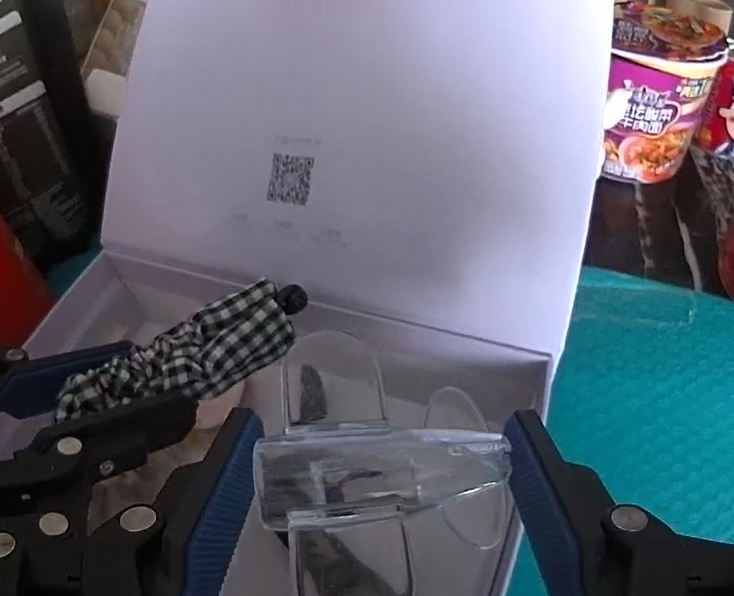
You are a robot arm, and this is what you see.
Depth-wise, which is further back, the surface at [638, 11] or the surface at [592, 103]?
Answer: That's the surface at [638, 11].
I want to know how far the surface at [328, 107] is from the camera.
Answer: 18.1 centimeters from the camera.
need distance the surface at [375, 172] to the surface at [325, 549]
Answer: The distance is about 13.6 centimeters.
